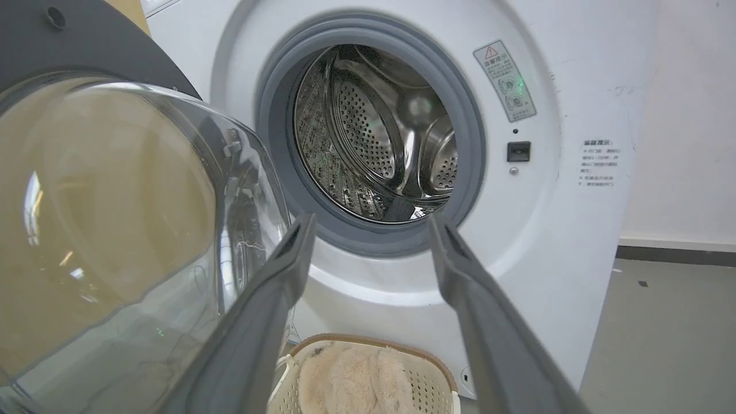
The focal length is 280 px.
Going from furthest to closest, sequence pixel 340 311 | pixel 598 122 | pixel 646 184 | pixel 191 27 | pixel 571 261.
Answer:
pixel 646 184, pixel 340 311, pixel 191 27, pixel 571 261, pixel 598 122

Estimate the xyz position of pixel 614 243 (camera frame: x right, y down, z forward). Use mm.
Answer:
(258, 40, 284)

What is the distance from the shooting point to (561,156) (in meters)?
0.268

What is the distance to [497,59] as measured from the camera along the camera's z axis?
0.269m

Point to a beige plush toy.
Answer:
[350, 373]

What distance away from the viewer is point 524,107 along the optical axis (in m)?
0.278

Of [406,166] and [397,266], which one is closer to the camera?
[397,266]

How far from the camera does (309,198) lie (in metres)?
0.508

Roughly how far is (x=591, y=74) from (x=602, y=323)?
24.72 inches

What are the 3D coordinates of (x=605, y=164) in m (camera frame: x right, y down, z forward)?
(0.223, -0.038, 0.256)

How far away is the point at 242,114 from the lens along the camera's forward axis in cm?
43.5

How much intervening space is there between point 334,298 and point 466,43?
447mm

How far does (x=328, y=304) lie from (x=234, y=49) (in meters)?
0.451

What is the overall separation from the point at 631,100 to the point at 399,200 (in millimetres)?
579

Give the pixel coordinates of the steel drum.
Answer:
(379,132)

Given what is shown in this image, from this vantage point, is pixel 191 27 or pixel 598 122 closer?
pixel 598 122

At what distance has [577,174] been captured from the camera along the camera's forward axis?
0.882 ft

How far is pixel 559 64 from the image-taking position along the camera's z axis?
0.779 ft

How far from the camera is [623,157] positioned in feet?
0.811
